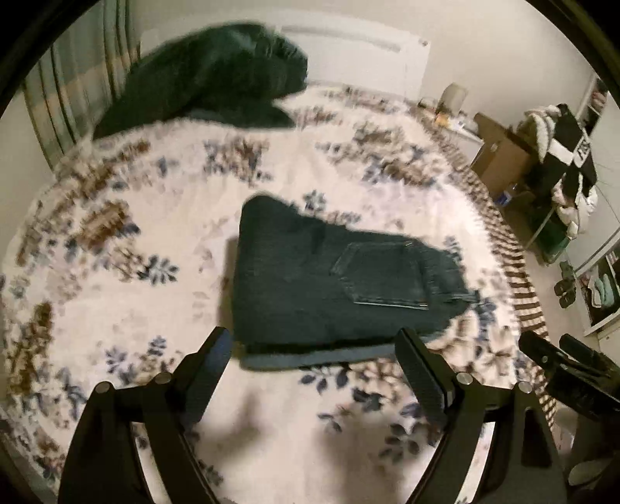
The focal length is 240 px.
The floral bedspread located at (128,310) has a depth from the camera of 0.292 meters.
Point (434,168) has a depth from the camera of 0.621 meters.
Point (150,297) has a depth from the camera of 0.311 meters.
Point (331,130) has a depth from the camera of 0.661 meters.
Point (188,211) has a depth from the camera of 0.410 meters.
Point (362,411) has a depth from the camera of 0.264 meters.
